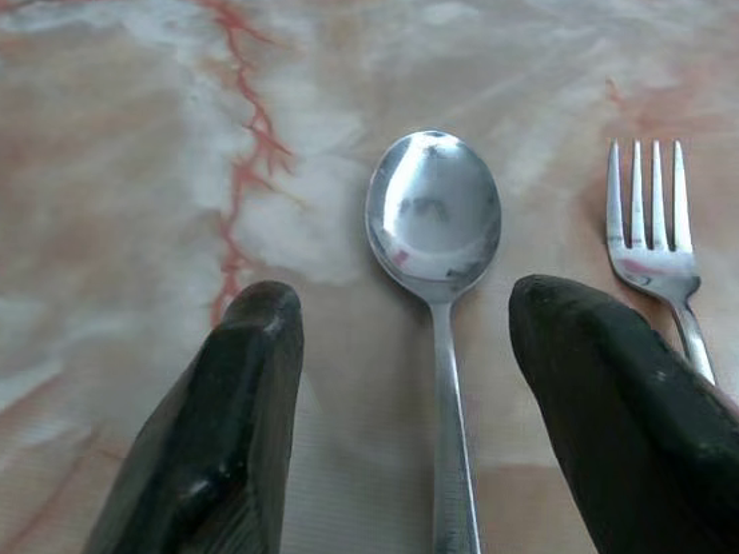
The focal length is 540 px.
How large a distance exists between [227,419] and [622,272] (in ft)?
0.424

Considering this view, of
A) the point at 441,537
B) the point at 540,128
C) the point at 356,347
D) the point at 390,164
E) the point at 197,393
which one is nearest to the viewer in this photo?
the point at 197,393

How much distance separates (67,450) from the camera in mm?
130

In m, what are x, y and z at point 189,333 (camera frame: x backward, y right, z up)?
(-0.150, -0.051, -0.016)

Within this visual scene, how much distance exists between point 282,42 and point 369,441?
0.201 m

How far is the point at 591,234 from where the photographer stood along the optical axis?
0.165 meters

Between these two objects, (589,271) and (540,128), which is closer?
(589,271)

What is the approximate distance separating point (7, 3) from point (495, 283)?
1.088 feet

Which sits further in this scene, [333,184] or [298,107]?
[298,107]

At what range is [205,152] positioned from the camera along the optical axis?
0.201 metres

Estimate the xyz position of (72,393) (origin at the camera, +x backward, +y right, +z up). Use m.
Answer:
(-0.140, -0.079, -0.031)

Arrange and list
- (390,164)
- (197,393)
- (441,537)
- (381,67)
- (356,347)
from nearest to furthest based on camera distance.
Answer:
(197,393) < (441,537) < (356,347) < (390,164) < (381,67)

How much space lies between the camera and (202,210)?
181 mm

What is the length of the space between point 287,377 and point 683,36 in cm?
24.6

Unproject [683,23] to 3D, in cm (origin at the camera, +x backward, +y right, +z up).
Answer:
(-24.5, 14.3, 11.6)

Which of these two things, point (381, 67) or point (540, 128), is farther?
point (381, 67)

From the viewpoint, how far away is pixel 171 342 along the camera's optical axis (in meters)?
0.148

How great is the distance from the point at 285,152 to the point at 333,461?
118mm

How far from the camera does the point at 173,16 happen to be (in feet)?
0.910

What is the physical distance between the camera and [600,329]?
75 millimetres

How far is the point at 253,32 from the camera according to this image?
0.852 ft

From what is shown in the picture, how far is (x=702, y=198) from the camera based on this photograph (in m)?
0.173
